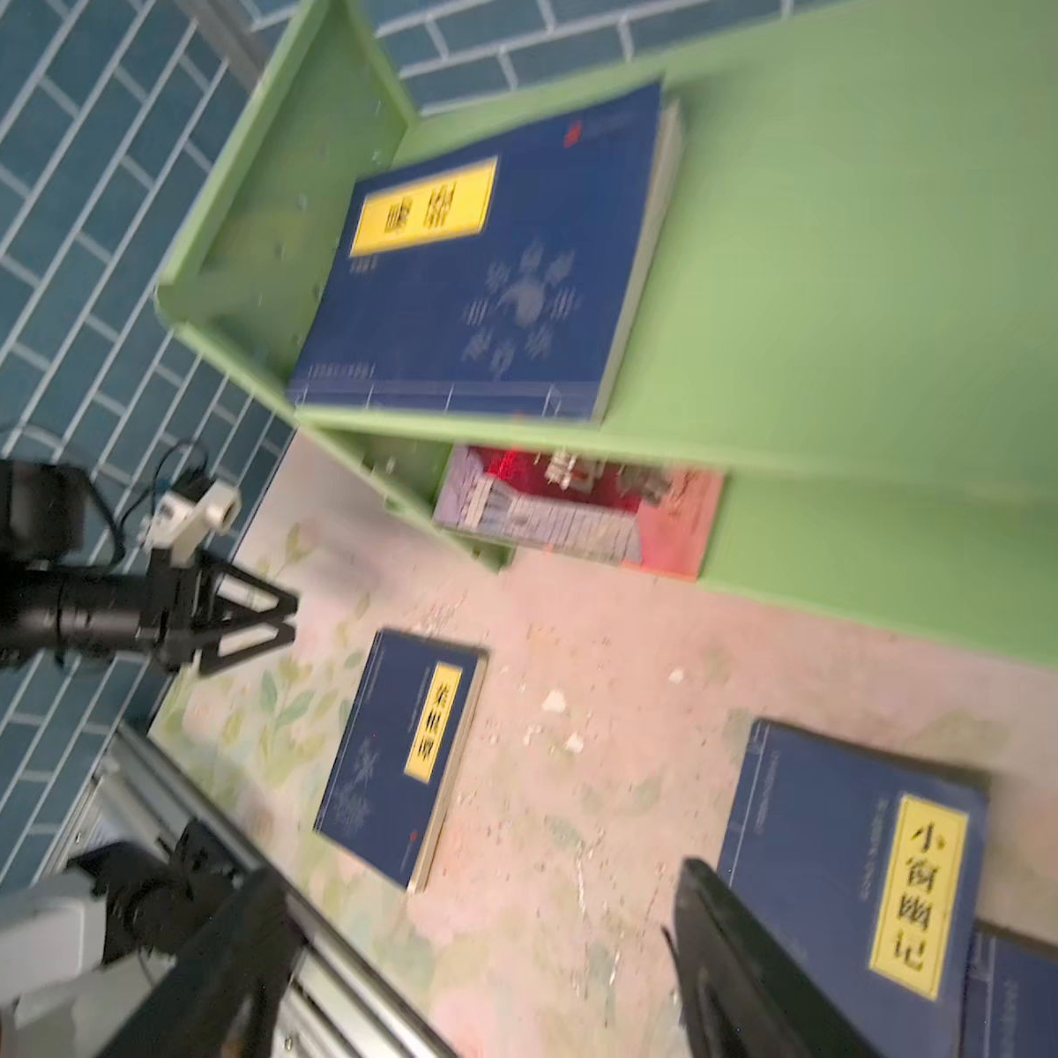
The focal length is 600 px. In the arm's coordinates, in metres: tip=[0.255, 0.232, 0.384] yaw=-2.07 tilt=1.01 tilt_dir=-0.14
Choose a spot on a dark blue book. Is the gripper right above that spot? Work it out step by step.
Dark blue book: at (1046, 1008)
Going straight down, the gripper lands at: (632, 880)
Offset right in the picture ≈ 0.130 m
Offset up in the picture ≈ -0.059 m
Picture right, in the arm's axes = (cos(yaw), sin(yaw)) = (cos(-2.07), sin(-2.07)) = (-0.479, -0.878)
Picture up, in the arm's axes = (-sin(yaw), cos(yaw)) = (0.878, -0.479)
Move = offset right * picture right + offset up * picture up = 0.130 * (-0.479, -0.878) + (-0.059) * (0.878, -0.479) = (-0.114, -0.086) m
Target = tip + move = (0.255, 0.232) + (-0.114, -0.086) = (0.141, 0.146) m
Length of the move = sqrt((-0.114)^2 + (-0.086)^2) = 0.143 m
Lined up (within 0.02 m)? 0.143 >= 0.02, so no
